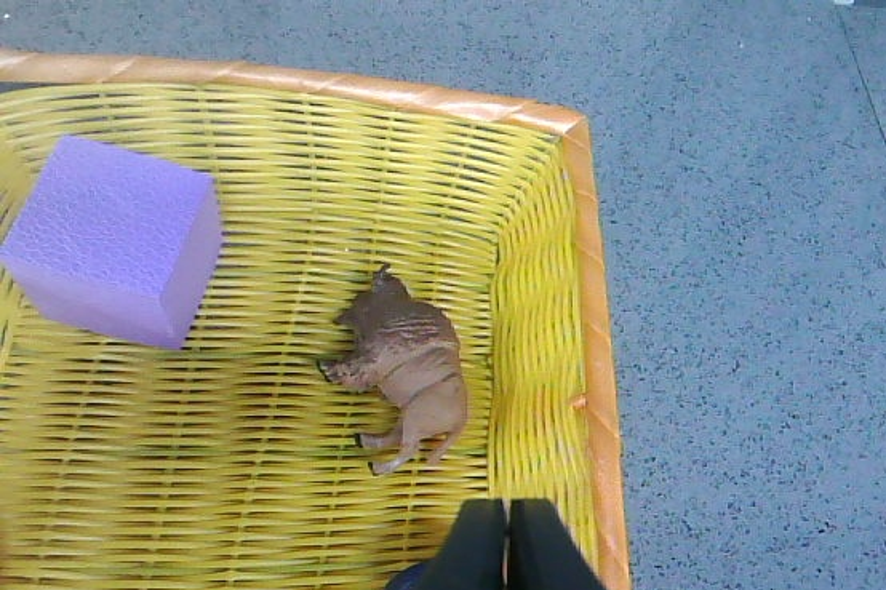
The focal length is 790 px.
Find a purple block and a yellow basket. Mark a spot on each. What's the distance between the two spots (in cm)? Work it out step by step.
Purple block: pixel (112, 247), depth ≈ 30.9 cm
Yellow basket: pixel (203, 539), depth ≈ 32.8 cm
Gap across the image ≈ 12.2 cm
Depth gap = 32.8 - 30.9 = 1.9 cm
Total distance = √(gap across the image² + depth gap²) = √(12.2² + 1.9²) = 12.3 cm
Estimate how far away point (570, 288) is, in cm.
35.1
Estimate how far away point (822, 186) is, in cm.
47.4
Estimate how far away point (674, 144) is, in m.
0.469
